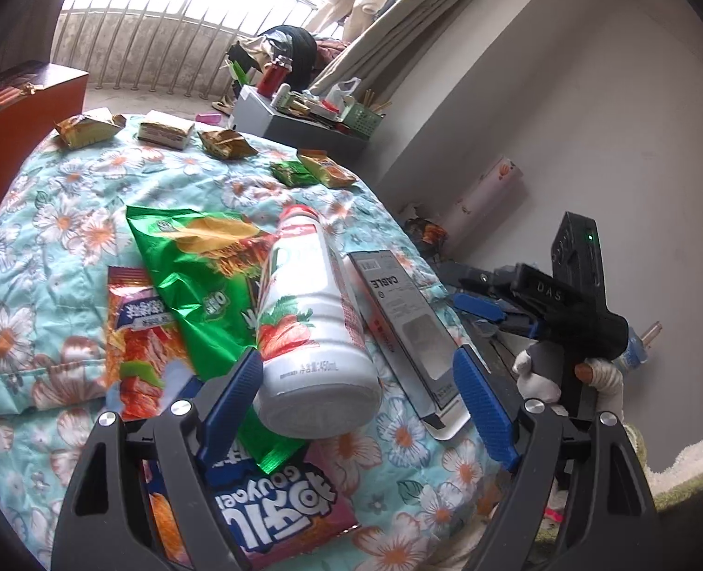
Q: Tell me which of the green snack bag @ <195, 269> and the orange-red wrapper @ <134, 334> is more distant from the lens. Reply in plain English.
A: Of the green snack bag @ <195, 269> and the orange-red wrapper @ <134, 334>, the one sitting further away is the green snack bag.
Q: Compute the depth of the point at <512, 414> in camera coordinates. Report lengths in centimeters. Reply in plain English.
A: Along the camera's viewing axis, the point at <512, 414> is 7.3 cm out.
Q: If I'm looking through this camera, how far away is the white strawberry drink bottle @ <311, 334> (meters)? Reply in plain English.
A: Along the camera's viewing axis, the white strawberry drink bottle @ <311, 334> is 0.132 m out.
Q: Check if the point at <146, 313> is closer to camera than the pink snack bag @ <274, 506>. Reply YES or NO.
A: NO
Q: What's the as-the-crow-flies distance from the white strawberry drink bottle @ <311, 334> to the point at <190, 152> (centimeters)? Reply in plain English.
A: distance from the white strawberry drink bottle @ <311, 334> to the point at <190, 152> is roughly 33.5 cm
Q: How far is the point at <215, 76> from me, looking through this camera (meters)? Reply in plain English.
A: Seen from the camera, the point at <215, 76> lies at a depth of 1.574 m.
